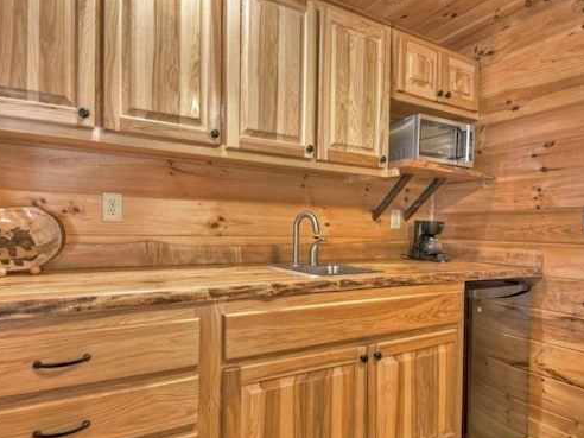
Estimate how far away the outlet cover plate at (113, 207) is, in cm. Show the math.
Opposite edges: (112, 192), (112, 221)
Real size ≈ 12.5 cm
Size in the image = 221 − 192 = 29 px
Focal length ≈ 340 px
Distance from the camera = focal length × real size ÷ size in the image = 340 × 12.5 ÷ 29 = 146.6 cm
